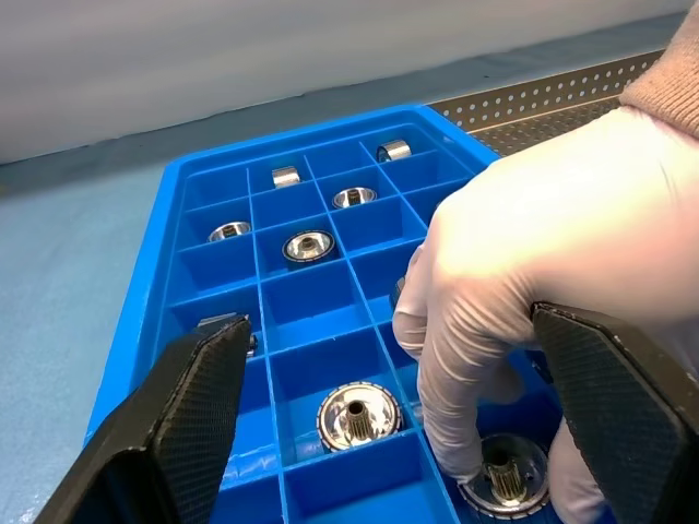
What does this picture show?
A white-gloved hand reaches into a blue divided tray of round metal parts, with black gripper fingers in the foreground.
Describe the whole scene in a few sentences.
A blue plastic tray divided into compartments sits on a blue-grey surface, with round metal parts in several of its compartments. A white-gloved hand reaches in from the right over a metal part near the front of the tray. Two black gripper fingers show at the bottom of the view, and a perforated metal strip is visible behind the hand.
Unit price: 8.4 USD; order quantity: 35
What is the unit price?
8.4 USD
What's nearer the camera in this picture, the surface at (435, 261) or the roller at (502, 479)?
the surface at (435, 261)
